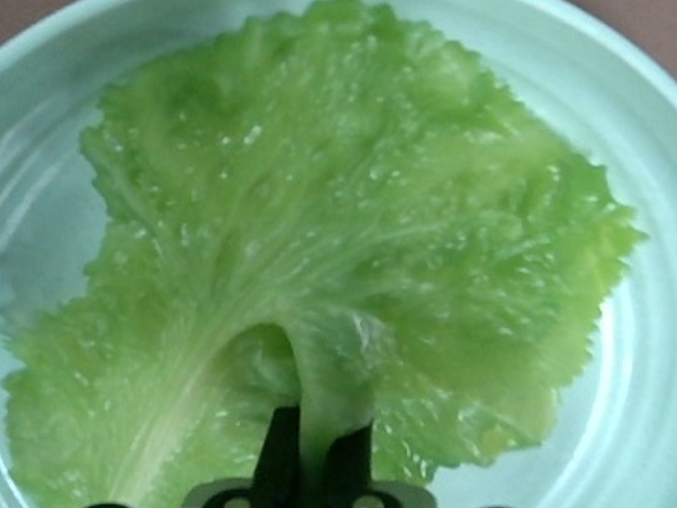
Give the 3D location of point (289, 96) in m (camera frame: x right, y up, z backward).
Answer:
(-0.009, 0.031, -0.140)

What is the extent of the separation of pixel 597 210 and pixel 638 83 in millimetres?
27

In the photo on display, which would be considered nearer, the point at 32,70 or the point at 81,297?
the point at 32,70

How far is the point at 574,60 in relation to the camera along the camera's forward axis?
0.14 meters

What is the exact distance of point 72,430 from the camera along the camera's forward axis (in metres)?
0.16

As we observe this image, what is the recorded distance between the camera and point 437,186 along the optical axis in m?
0.14

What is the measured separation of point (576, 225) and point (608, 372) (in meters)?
0.04

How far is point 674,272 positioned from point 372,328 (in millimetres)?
71

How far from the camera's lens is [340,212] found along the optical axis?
143 millimetres

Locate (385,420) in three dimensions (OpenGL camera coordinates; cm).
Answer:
(1.0, -3.3, -14.9)

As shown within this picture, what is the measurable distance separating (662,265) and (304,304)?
0.267 feet

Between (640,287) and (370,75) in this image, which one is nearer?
(370,75)

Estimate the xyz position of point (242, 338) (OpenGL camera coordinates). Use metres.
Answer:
(-0.019, -0.017, -0.147)

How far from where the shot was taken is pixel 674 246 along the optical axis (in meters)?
0.16

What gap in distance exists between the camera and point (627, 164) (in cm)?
15.3

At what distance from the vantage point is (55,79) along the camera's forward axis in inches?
5.40

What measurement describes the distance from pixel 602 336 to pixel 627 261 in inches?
0.75

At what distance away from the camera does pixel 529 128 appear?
5.75 inches

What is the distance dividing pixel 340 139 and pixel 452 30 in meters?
0.03

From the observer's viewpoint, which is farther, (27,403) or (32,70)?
(27,403)

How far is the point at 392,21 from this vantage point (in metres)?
0.14
